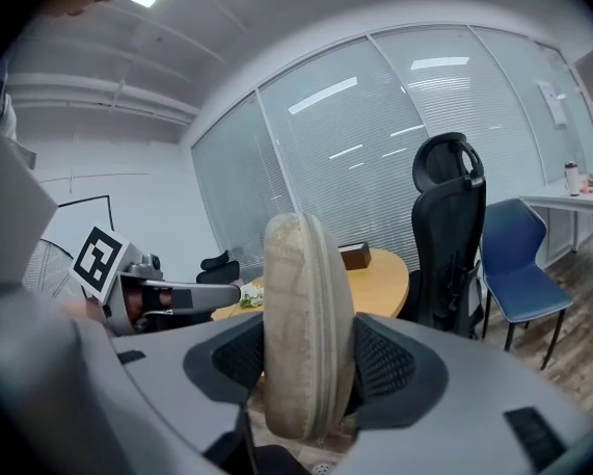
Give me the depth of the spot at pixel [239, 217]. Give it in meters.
The depth is 1.498 metres.
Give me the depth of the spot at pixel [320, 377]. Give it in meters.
The depth is 0.061 metres.
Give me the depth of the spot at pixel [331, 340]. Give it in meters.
The depth is 0.069 metres.
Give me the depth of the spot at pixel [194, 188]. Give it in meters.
The depth is 1.685 metres.
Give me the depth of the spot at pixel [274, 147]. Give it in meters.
The depth is 1.177 metres.
